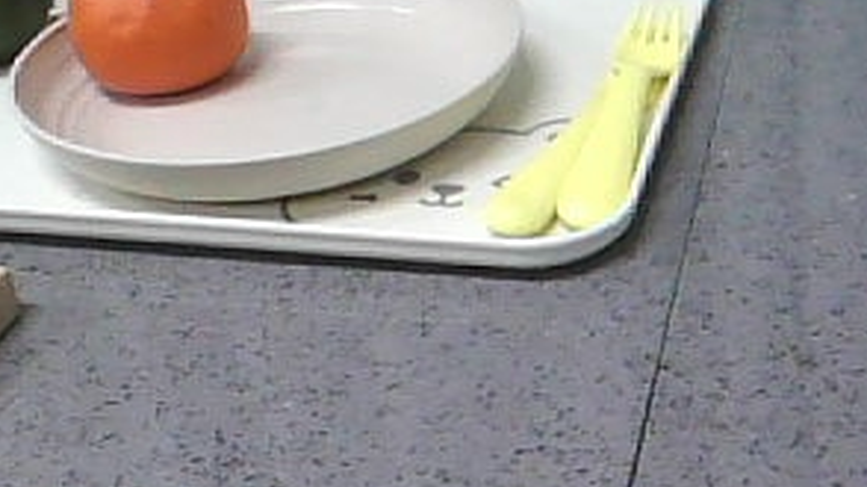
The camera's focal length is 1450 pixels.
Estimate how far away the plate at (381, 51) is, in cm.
56.1
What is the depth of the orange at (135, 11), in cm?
55.7
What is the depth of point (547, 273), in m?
0.476
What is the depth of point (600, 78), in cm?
58.4
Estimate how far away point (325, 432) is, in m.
0.418
